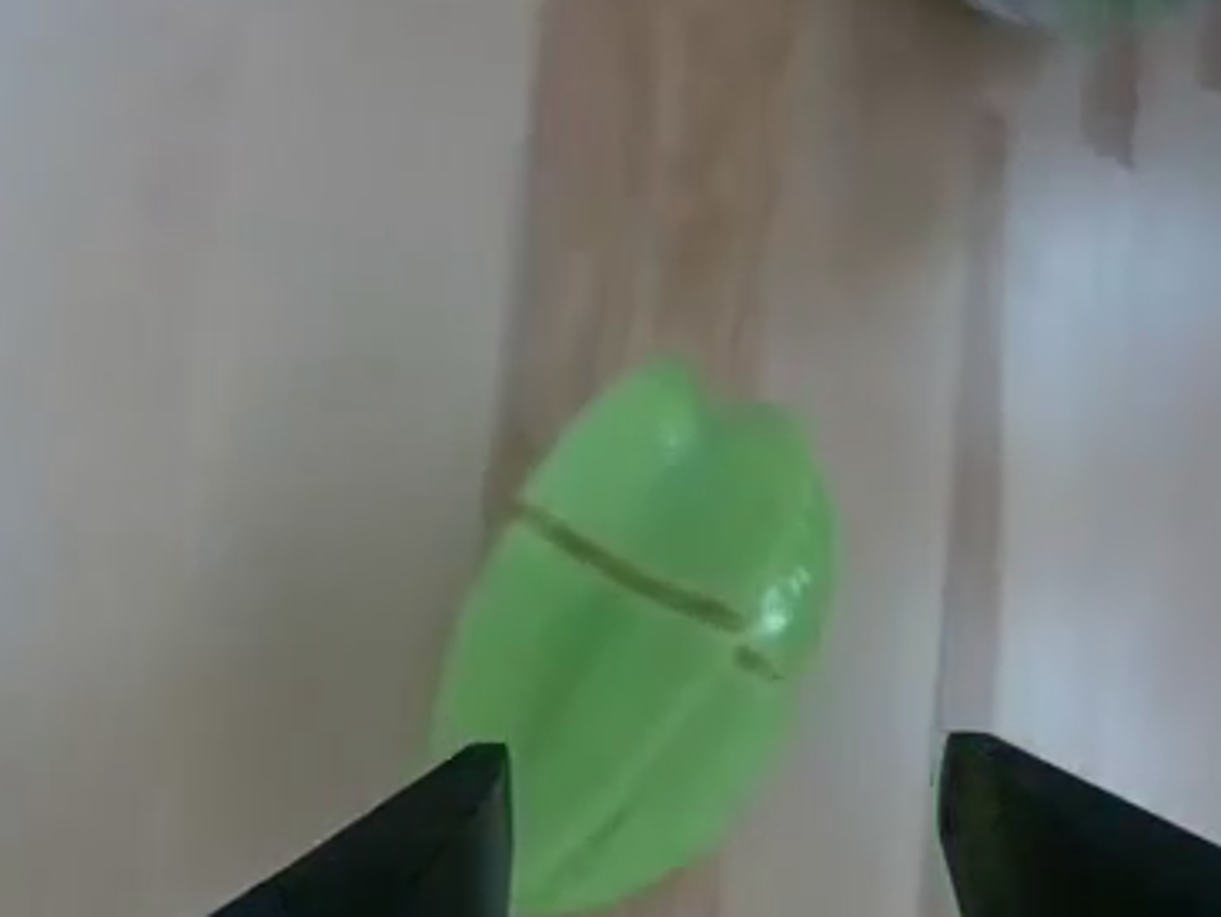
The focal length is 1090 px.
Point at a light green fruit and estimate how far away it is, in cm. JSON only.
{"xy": [647, 607], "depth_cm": 13.3}
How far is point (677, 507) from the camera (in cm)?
13.8
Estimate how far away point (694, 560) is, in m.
0.134
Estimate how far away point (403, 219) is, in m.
0.162
